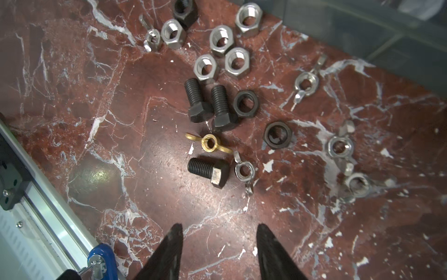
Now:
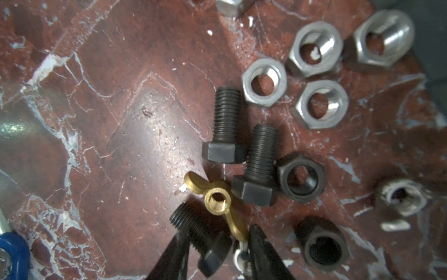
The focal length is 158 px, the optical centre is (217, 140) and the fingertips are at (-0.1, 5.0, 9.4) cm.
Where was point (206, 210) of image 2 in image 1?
[209, 157]
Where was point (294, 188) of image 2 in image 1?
[243, 110]
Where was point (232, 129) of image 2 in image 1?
[198, 97]
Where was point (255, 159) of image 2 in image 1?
[217, 105]
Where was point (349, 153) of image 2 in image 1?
[269, 78]
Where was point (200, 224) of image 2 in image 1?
[205, 162]
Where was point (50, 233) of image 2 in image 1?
[123, 230]
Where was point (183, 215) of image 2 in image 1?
[194, 161]
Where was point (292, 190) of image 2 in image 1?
[243, 111]
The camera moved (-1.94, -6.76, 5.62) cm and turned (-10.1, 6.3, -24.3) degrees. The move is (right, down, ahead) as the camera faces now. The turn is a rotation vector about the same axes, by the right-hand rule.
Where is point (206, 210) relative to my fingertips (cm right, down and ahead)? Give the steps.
Match in image 1: (209, 157)
Lens distortion: small
Corrected for the turn = (209, 157) rotated by (10.1, -6.3, 24.3) degrees = (191, 121)
Shift in y = 121 - 210 = -89 px
Pixels from centre = 121 - 140 = -19 px
Depth = (focal length · move down - pixels from centre · move ahead) / shift = (158 · (-6.76) - (-19) · 5.62) / (-89) = (-1068.08 - (-106.78)) / (-89) = -961.3 / (-89) = 10.8 cm
Right of the camera ≈ -0.8 cm
Down from the camera ≈ 4.4 cm
Offset = (right, down, depth) - fingertips = (-0.8, 4.4, 10.8) - (-0.1, 5.0, 9.4) = (-0.7, -0.6, 1.4) cm
Between the fingers? no
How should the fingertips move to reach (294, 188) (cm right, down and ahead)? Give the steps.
Match in image 1: (243, 110)
Lens distortion: small
Corrected for the turn = (243, 110) rotated by (10.1, -6.3, 24.3) degrees = (243, 92)
Shift in y = 92 - 188 = -96 px
Pixels from centre = 92 - 140 = -48 px
Depth = (focal length · move down - pixels from centre · move ahead) / shift = (158 · (-6.76) - (-48) · 5.62) / (-96) = (-1068.08 - (-269.76)) / (-96) = -798.32 / (-96) = 8.3 cm
Right of the camera = (x - centre x) · depth / focal length = (294 - 217) · 8.3 / 158 = 4.0 cm
Down from the camera = (y - centre y) · depth / focal length = (188 - 140) · 8.3 / 158 = 2.5 cm
Offset = (right, down, depth) - fingertips = (4.0, 2.5, 8.3) - (-0.1, 5.0, 9.4) = (4.1, -2.5, -1.1) cm
Between the fingers? no
